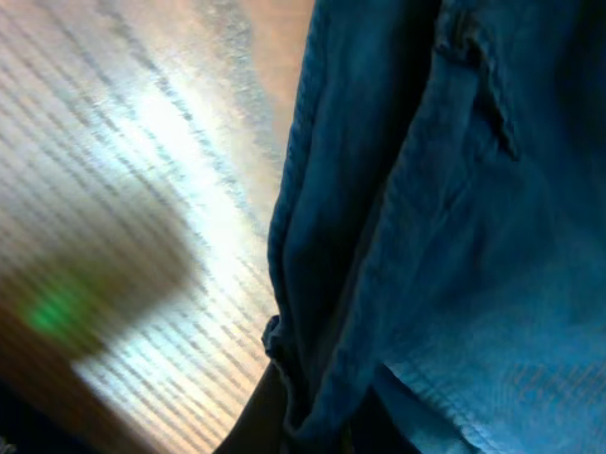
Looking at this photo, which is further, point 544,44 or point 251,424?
point 544,44

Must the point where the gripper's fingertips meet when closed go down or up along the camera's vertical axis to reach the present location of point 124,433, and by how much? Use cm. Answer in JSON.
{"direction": "down", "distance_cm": 5.4}

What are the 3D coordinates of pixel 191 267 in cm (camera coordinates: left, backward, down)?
(4.1, -15.0, 1.5)

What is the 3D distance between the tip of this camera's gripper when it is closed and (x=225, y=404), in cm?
9.3

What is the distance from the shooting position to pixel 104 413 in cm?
17.1

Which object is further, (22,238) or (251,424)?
(22,238)

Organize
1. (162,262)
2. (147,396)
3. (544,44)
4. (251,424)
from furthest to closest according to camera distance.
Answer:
(147,396) > (162,262) > (544,44) > (251,424)

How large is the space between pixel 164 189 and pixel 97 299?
0.05 m

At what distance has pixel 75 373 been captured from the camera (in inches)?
6.43

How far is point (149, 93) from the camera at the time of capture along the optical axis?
129 millimetres

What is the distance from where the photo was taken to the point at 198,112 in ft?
0.43

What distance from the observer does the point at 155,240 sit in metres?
0.15

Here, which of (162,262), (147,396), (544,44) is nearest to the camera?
(544,44)

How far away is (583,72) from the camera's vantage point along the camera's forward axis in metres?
0.13

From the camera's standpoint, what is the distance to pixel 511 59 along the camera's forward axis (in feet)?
0.41

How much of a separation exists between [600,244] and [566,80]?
0.198 feet

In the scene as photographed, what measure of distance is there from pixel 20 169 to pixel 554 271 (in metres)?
0.19

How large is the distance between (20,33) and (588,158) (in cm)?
18.5

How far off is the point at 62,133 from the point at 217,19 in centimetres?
6.1

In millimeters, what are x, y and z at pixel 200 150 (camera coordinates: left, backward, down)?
(34, -136, -25)

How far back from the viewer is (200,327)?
0.16 metres

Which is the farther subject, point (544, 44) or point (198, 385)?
point (198, 385)

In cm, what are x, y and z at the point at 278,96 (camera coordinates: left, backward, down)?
(0.8, -13.1, -4.2)

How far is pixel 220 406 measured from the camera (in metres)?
0.17

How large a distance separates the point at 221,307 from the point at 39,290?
0.07 metres

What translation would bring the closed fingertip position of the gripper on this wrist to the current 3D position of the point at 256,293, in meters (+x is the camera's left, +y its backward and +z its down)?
(0.019, -0.060, -0.009)

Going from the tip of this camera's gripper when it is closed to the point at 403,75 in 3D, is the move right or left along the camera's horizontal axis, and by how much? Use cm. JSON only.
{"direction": "right", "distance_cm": 2.8}
